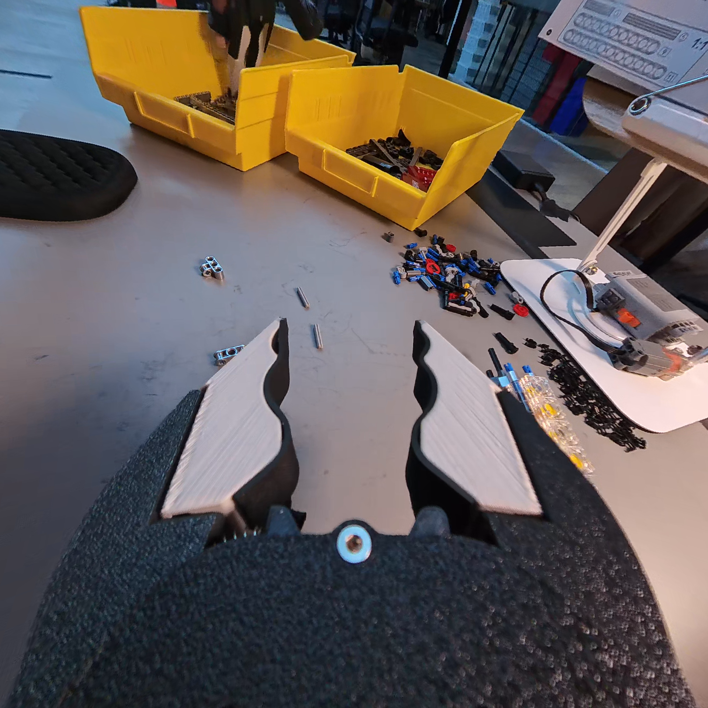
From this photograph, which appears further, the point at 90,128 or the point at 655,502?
the point at 90,128

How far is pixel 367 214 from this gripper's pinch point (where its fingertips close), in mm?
279

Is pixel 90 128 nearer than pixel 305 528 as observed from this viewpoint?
No

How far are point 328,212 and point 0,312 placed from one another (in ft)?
0.99

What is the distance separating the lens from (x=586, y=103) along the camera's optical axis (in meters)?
0.26

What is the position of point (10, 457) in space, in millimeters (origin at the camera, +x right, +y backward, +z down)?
(-179, -155, 54)

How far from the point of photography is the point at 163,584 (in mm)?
47

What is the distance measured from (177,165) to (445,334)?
14.87 inches

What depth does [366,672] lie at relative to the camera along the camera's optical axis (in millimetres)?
39

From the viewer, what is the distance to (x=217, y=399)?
8.9 centimetres

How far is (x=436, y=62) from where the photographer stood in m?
3.90

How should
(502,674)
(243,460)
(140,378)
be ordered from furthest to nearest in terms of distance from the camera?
(140,378)
(243,460)
(502,674)

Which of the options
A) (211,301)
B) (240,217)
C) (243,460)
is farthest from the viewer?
(240,217)

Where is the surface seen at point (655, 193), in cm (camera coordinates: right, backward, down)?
(190.5, -187.9, -101.4)

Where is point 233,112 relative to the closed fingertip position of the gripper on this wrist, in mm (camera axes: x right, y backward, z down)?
(-191, -318, -368)

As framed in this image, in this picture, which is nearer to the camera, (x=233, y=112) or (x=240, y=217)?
(x=240, y=217)

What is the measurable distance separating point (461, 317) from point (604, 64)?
218 millimetres

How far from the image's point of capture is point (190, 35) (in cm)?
42.8

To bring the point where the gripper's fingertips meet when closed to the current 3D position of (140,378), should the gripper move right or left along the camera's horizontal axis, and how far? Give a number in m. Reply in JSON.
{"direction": "left", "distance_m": 0.139}

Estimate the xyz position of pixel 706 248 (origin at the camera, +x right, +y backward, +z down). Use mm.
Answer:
(2850, -2403, -852)

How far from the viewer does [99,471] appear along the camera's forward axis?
159 millimetres

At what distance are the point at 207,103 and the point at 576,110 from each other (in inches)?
203.51

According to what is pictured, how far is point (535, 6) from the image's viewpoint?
11.850 ft

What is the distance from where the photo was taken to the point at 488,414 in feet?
0.28

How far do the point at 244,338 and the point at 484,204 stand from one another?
0.43 meters

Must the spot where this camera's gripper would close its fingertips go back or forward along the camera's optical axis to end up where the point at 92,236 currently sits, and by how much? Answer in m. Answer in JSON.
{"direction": "forward", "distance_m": 0.109}

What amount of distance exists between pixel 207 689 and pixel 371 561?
0.03m
